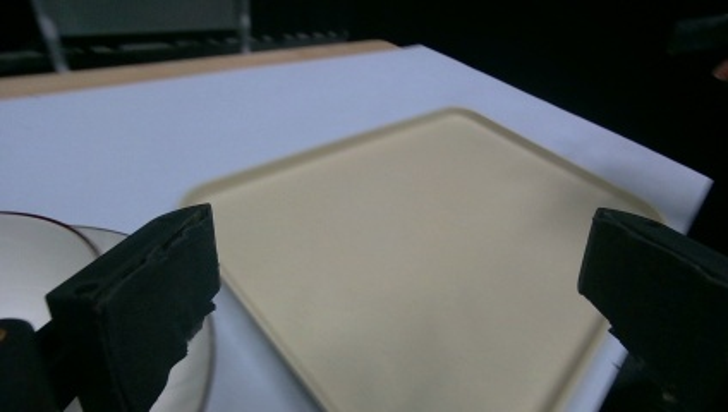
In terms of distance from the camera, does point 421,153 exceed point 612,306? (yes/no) Yes.
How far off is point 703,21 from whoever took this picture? 0.306m.
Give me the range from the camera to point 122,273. 0.060m.
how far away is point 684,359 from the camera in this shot 0.063m.
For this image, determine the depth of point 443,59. 0.694m.
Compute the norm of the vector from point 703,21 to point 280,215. 0.379m.
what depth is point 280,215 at 0.287m.
